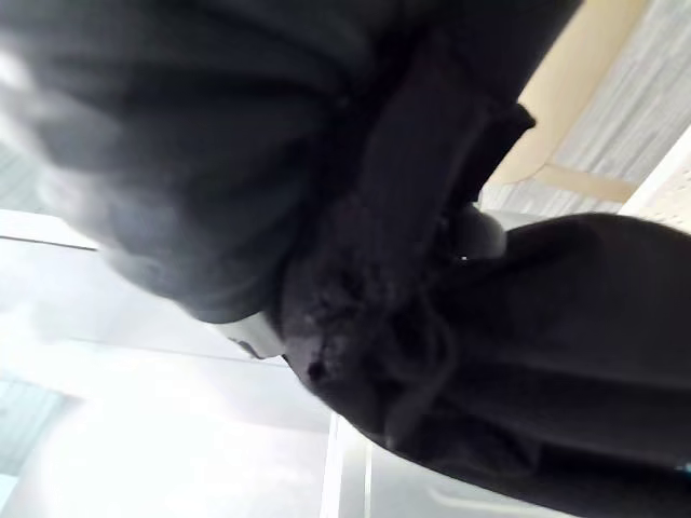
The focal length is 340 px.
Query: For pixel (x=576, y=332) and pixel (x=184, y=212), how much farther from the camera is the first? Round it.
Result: 2 centimetres
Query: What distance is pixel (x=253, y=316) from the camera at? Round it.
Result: 9 centimetres
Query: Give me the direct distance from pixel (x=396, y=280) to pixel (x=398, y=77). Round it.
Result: 4 centimetres
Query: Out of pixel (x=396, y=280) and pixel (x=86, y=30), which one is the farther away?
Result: pixel (x=396, y=280)
